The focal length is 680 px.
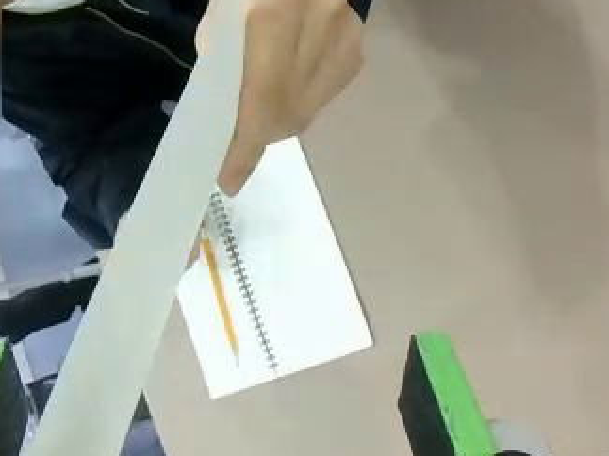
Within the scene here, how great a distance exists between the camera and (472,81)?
46.6cm

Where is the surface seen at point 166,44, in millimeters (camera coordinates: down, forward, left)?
(-204, 737, 153)

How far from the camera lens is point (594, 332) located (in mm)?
424

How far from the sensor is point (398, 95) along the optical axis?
51.6 cm

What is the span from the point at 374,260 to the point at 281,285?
0.124 metres

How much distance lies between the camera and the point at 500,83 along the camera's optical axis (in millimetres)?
449

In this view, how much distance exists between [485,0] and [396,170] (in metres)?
0.149

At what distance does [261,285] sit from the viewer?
67.7cm

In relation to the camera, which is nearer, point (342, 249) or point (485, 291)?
point (485, 291)

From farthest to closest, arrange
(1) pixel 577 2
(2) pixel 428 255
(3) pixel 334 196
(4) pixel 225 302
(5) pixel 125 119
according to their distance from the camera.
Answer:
1. (5) pixel 125 119
2. (4) pixel 225 302
3. (3) pixel 334 196
4. (2) pixel 428 255
5. (1) pixel 577 2

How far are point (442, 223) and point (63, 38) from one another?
43.8 centimetres

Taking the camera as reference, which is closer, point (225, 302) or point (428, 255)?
point (428, 255)

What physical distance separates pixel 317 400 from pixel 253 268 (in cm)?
14.5

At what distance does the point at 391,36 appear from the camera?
0.511m

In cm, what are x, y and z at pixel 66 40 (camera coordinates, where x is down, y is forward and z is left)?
(-19.6, 67.5, 25.0)

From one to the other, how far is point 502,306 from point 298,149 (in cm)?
23.4

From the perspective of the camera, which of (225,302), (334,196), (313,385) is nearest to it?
(334,196)

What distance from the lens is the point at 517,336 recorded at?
1.540 feet

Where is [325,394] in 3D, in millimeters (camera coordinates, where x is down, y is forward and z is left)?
(156, 630, -20)

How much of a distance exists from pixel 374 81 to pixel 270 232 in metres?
0.192

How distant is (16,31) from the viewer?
2.148ft

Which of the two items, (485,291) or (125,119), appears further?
(125,119)

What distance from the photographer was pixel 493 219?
0.472 m
